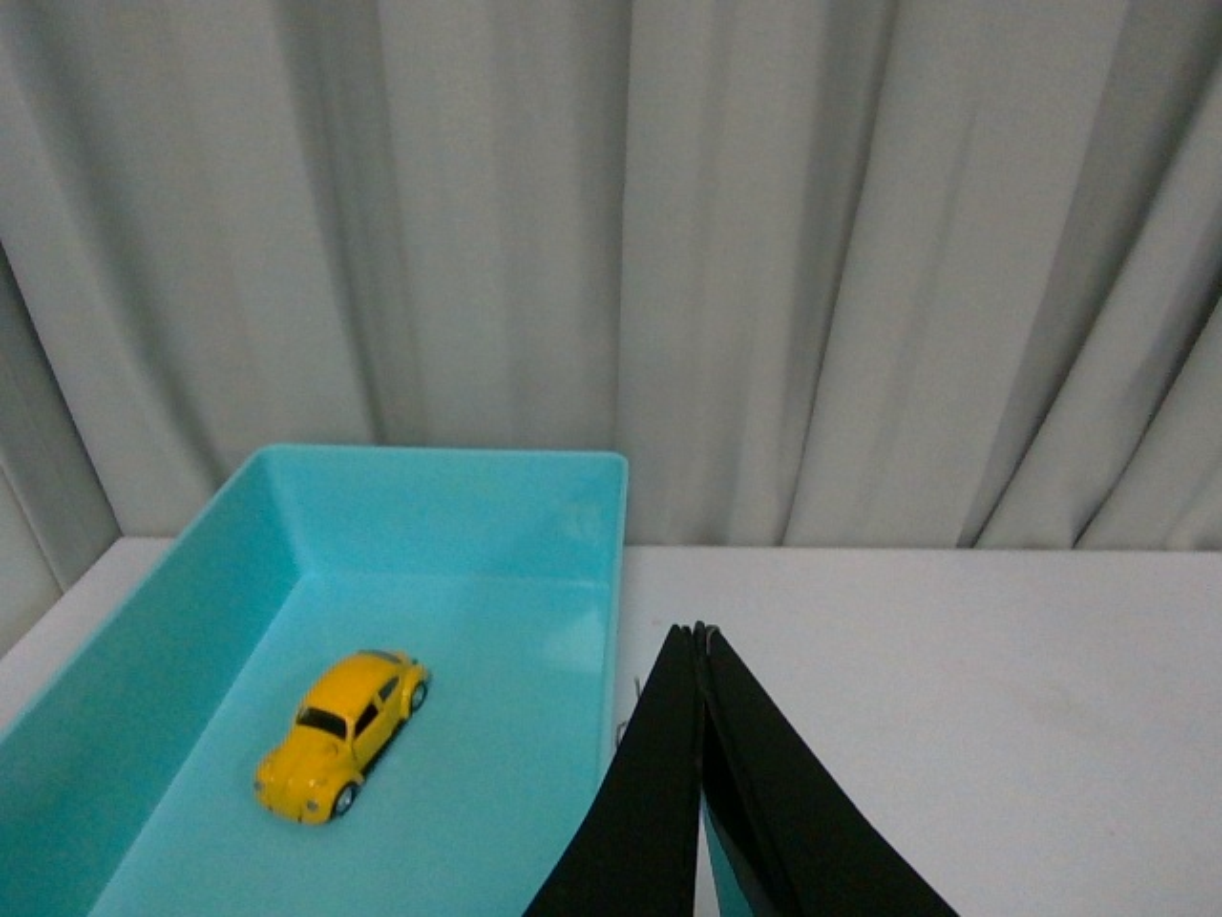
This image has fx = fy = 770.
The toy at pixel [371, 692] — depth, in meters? approximately 0.398 meters
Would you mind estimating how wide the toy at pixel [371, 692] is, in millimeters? approximately 47 millimeters
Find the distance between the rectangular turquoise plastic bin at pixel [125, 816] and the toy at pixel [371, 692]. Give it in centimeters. approximately 12.4 centimeters
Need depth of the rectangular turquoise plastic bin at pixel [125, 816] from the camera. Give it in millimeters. approximately 363 millimeters
